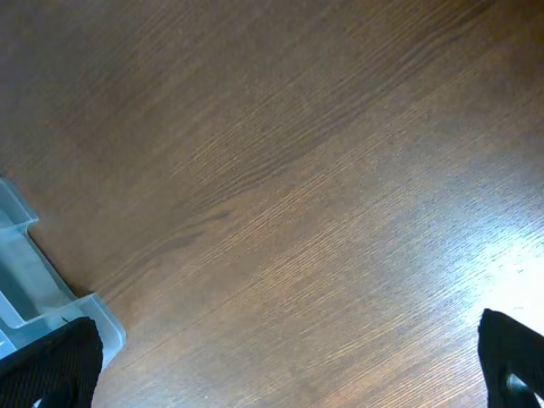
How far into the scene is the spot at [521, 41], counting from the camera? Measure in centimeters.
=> 31.8 centimeters.
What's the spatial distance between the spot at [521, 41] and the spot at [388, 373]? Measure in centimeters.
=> 33.8 centimeters.
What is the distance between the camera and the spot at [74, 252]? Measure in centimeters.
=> 41.2 centimeters.
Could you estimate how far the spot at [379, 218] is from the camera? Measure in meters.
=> 0.357 meters.
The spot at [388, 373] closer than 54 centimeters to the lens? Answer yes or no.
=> Yes.
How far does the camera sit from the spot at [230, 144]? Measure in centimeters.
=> 36.9 centimeters.
